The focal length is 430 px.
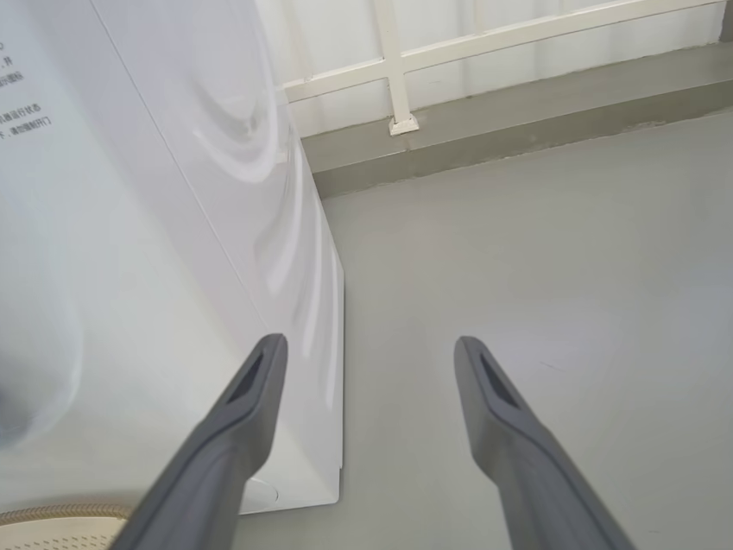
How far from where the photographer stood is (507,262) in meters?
0.636

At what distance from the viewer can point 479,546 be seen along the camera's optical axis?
1.279 feet

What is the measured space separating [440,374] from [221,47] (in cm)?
41.7

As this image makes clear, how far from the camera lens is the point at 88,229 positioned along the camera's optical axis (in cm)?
21.2

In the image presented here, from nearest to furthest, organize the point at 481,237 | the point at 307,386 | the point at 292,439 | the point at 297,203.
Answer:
1. the point at 292,439
2. the point at 307,386
3. the point at 297,203
4. the point at 481,237

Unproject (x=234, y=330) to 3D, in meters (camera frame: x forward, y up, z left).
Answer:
(0.273, -0.036, 0.084)

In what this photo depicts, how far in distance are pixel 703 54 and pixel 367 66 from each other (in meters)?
0.671

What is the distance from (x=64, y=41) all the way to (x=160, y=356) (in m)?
0.185

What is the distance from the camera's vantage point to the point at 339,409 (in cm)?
50.5

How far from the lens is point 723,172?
0.662 metres

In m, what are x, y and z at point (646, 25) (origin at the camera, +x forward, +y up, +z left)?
(0.849, 0.502, -0.564)

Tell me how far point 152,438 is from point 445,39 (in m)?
0.817

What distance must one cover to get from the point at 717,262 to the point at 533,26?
52.6cm

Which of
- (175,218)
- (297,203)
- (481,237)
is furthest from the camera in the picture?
(481,237)

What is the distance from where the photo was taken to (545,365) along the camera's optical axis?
506 millimetres

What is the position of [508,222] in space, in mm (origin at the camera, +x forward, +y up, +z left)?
(698, 85, -232)

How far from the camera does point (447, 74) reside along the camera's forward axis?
2.893 ft

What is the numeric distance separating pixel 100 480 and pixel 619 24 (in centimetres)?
112.7

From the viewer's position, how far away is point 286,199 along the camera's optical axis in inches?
17.36

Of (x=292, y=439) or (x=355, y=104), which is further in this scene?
(x=355, y=104)

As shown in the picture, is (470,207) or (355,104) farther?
(355,104)

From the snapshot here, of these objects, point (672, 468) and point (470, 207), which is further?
point (470, 207)

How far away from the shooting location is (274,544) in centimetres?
43.6
